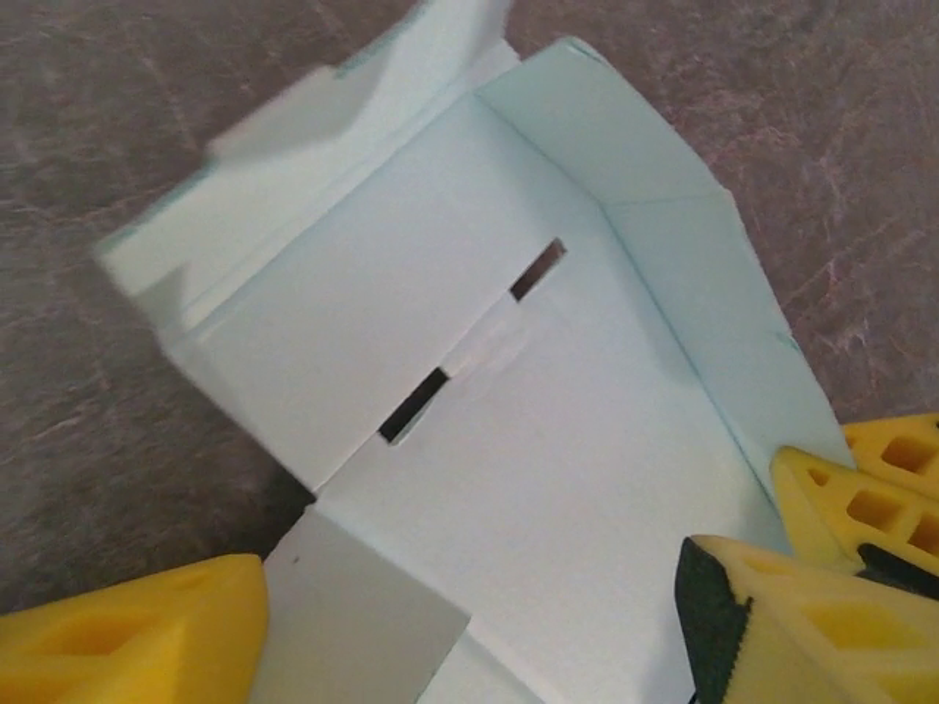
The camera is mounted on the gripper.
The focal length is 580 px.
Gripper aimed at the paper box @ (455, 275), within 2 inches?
yes

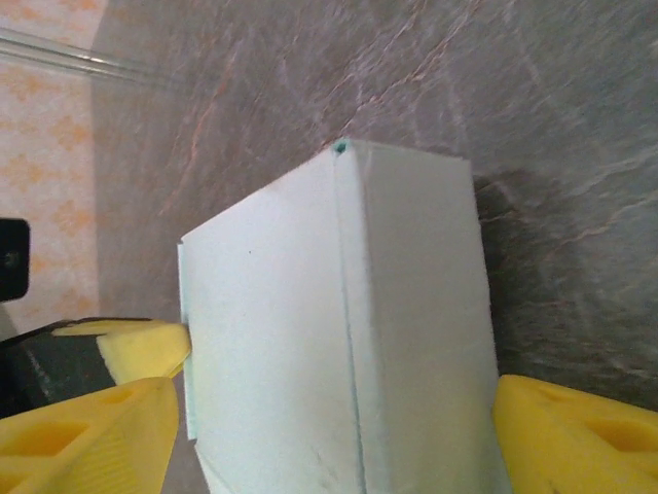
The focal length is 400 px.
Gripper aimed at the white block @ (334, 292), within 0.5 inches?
no

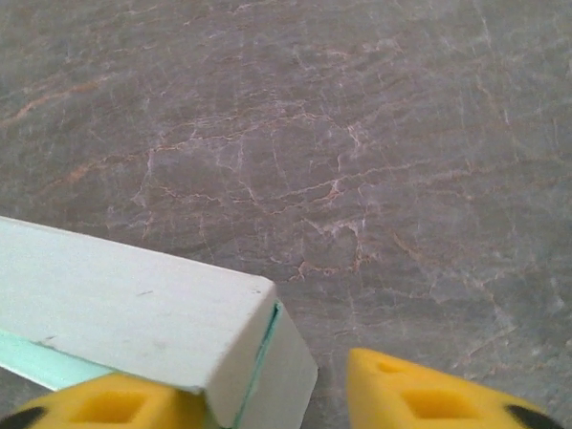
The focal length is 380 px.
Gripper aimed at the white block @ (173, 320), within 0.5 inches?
no

